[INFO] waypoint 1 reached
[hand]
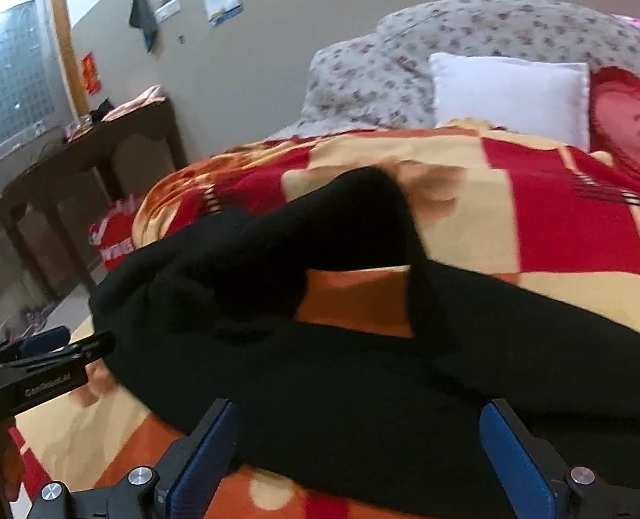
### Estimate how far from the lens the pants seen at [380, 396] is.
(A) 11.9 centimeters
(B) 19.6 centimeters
(B) 19.6 centimeters

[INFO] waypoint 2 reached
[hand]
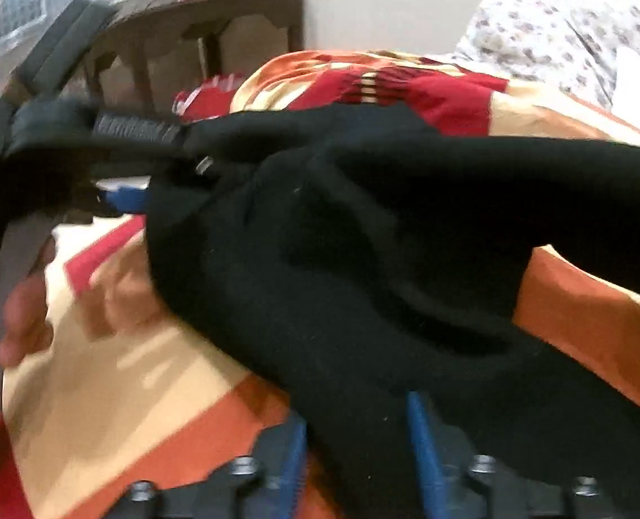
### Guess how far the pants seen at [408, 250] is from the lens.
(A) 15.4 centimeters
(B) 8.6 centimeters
(A) 15.4 centimeters

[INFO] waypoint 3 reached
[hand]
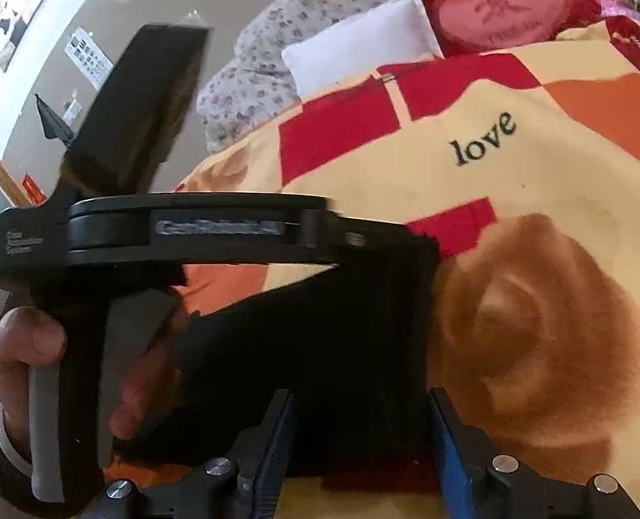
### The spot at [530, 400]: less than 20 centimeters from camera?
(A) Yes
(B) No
(A) Yes

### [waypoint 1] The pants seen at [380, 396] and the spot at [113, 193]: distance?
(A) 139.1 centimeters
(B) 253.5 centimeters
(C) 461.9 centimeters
(B) 253.5 centimeters

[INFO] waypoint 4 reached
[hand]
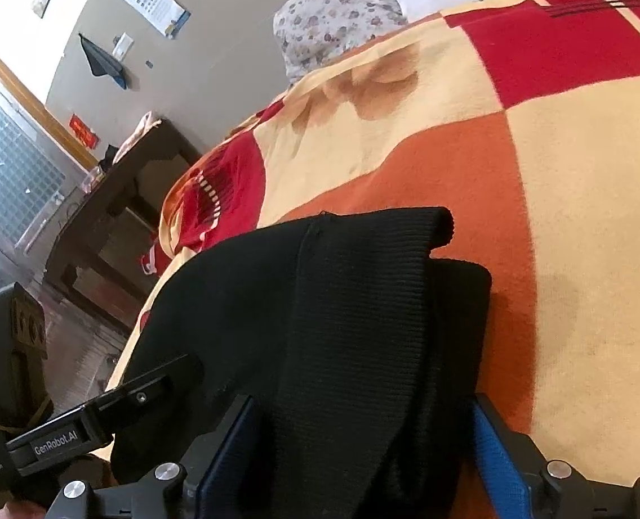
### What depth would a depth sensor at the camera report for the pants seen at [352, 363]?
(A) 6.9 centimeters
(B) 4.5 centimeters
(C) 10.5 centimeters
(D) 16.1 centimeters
(C) 10.5 centimeters

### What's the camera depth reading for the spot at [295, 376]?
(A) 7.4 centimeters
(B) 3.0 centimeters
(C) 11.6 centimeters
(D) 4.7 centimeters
(C) 11.6 centimeters

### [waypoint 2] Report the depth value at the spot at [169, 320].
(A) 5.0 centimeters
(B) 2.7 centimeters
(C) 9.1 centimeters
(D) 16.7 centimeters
(D) 16.7 centimeters

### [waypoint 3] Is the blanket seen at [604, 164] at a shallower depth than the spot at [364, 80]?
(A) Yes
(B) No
(A) Yes

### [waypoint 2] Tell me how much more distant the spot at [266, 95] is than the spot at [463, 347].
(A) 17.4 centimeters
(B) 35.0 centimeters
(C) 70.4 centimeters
(B) 35.0 centimeters

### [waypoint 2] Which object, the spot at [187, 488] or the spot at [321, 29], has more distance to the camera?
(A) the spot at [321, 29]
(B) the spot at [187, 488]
(A) the spot at [321, 29]

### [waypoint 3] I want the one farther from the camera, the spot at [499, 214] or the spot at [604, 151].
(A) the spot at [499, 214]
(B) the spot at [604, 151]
(A) the spot at [499, 214]

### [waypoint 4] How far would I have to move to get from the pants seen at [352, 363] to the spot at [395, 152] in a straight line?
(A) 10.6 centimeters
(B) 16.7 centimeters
(B) 16.7 centimeters

